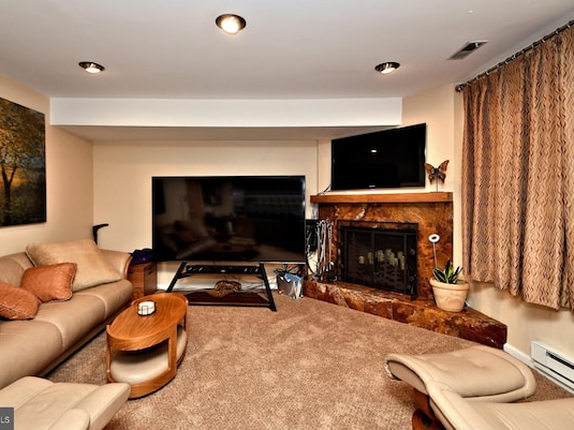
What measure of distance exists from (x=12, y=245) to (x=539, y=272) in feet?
14.2

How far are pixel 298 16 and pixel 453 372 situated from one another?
7.14 feet

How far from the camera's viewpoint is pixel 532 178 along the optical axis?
1847mm

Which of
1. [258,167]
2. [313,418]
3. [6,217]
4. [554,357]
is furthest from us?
[258,167]

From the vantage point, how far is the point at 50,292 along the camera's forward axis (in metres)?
2.19

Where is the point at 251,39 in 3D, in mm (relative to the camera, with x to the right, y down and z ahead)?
(-248, -1243, 1914)

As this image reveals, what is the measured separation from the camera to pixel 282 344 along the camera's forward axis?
7.68 feet

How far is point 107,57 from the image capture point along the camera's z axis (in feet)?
7.06

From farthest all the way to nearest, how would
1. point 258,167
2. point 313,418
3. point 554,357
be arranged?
point 258,167, point 554,357, point 313,418

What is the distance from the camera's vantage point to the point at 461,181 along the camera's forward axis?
2.53 metres

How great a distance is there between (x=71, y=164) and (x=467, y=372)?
168 inches

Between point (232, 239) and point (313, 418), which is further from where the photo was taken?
point (232, 239)

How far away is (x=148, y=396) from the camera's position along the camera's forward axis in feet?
5.55

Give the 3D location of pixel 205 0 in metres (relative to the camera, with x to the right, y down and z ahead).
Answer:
(-0.47, -1.23, 1.55)

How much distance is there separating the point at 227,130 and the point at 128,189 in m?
1.77

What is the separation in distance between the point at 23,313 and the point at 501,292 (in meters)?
3.61

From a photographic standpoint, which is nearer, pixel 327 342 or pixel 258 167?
pixel 327 342

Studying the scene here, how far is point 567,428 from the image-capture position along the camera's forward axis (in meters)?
1.06

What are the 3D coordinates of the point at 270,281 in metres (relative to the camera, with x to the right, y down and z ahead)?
(-0.23, 0.95, 3.87)

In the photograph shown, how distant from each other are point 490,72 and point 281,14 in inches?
71.8

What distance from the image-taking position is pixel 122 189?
3.76 meters

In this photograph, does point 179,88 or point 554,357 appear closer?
point 554,357

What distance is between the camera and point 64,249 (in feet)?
8.60
